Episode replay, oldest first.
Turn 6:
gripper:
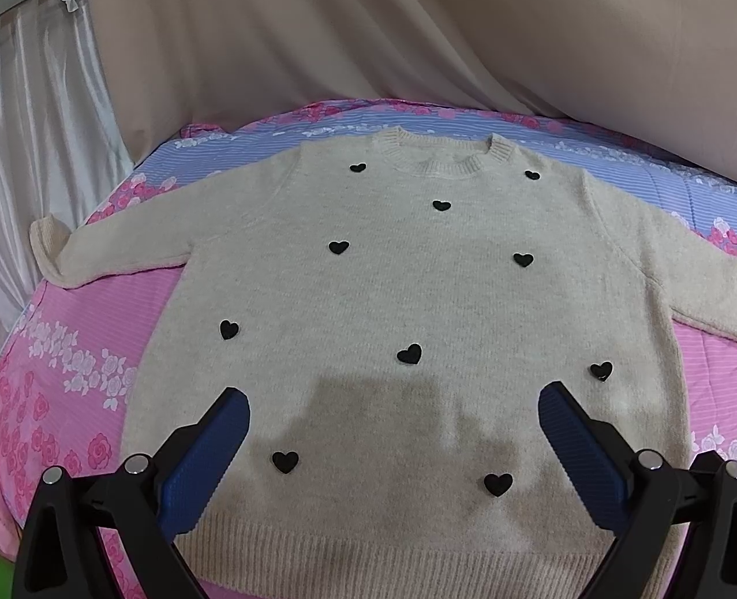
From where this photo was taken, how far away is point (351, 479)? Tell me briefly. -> The z-distance from the camera to point (351, 479) is 0.23 m.
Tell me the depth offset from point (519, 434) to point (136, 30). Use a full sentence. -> The depth of point (136, 30) exceeds that of point (519, 434) by 0.15 m.
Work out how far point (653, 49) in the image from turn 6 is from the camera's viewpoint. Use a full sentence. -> In camera coordinates, point (653, 49) in the image from turn 6 has a depth of 0.27 m.
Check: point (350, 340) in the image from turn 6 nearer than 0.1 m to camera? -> No.
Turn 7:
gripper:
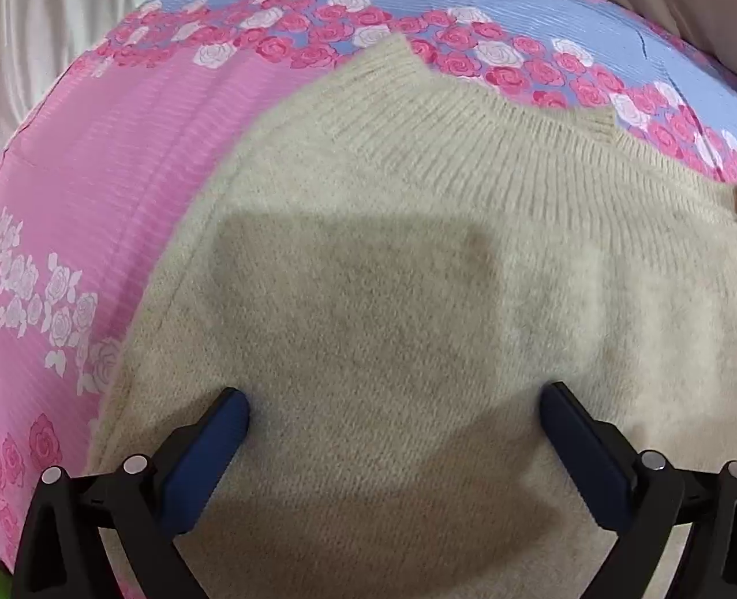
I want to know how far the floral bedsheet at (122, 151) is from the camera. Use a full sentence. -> Looking through the camera, the floral bedsheet at (122, 151) is about 0.18 m away.
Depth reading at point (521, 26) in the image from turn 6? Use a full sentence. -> The estimated depth of point (521, 26) in the image from turn 6 from the camera is 0.34 m.
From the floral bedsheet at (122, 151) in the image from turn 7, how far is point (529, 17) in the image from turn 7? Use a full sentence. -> Going straight from the floral bedsheet at (122, 151) in the image from turn 7 to point (529, 17) in the image from turn 7 covers 0.34 m.
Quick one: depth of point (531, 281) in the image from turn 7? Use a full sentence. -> The z-distance from the camera to point (531, 281) in the image from turn 7 is 0.12 m.
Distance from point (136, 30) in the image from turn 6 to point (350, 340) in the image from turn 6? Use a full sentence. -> From point (350, 340) in the image from turn 6 to point (136, 30) in the image from turn 6 it is 0.64 m.
